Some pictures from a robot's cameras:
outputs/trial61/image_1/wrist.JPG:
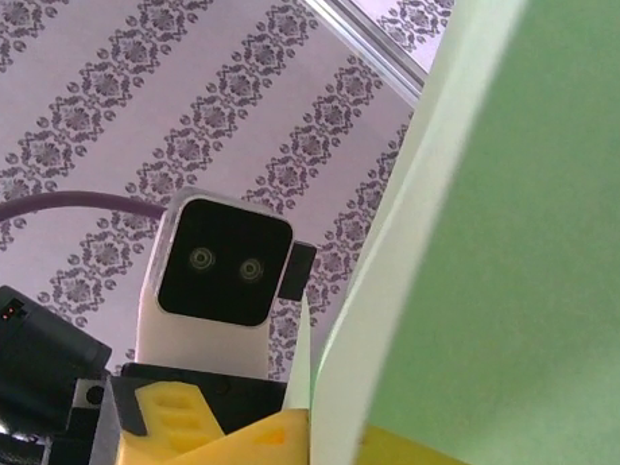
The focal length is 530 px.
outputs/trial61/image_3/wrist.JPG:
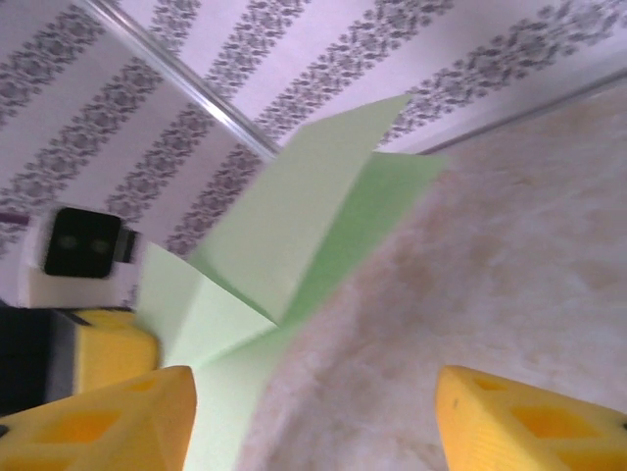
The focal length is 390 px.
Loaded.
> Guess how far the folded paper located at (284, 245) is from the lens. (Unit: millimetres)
154
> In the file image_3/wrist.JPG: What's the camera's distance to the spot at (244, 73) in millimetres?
766
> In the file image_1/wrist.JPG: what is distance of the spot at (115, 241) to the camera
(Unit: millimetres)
704
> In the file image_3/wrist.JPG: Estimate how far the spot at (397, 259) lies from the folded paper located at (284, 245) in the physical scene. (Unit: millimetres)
419
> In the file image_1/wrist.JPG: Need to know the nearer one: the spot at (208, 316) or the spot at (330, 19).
spot at (208, 316)
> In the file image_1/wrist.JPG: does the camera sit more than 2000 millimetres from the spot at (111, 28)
no
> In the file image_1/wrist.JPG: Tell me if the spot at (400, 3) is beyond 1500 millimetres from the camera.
no
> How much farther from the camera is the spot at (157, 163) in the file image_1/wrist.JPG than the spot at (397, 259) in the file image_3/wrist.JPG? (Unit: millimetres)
178
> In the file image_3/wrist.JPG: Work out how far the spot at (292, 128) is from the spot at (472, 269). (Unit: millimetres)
542
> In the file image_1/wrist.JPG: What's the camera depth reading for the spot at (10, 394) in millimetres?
216
